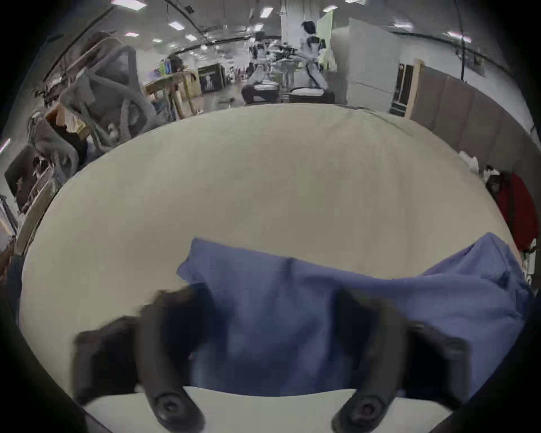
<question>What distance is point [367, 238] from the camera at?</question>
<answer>About 123 millimeters.</answer>
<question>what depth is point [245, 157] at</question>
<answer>I'd say 213 millimeters.</answer>
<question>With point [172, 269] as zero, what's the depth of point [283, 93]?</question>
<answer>It's 2449 millimeters deeper.</answer>
